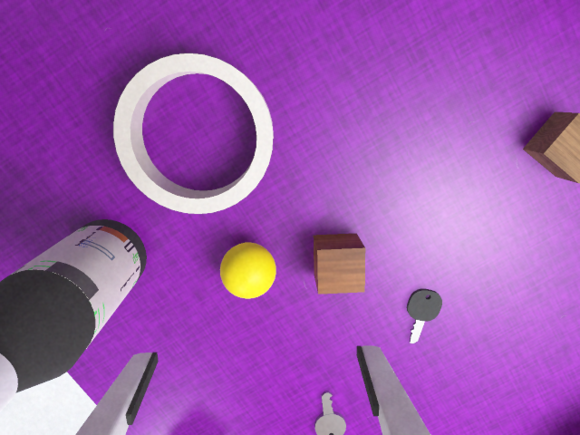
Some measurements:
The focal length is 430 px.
How deep is the ball seen at [247, 270] relative to the fingertips, in the gripper's pointing direction, in mm? A rough figure will do. Answer: 109 mm.
Across and up/down, how far is the key seen at [329, 419] from where the TCP is pointing, in mm? A rough figure will do. Answer: Move 47 mm right and 163 mm down.
Would a move to the left bring the gripper in line with the cube seen at [339, 264]? Answer yes or no. Answer: no
